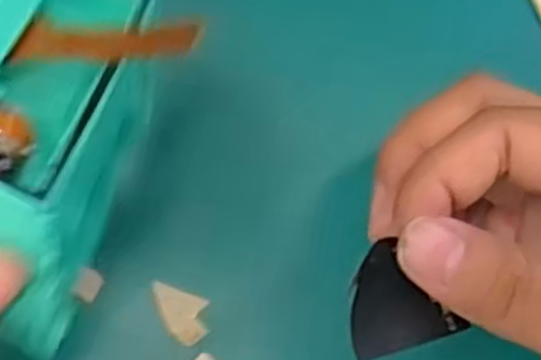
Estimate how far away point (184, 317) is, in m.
0.313
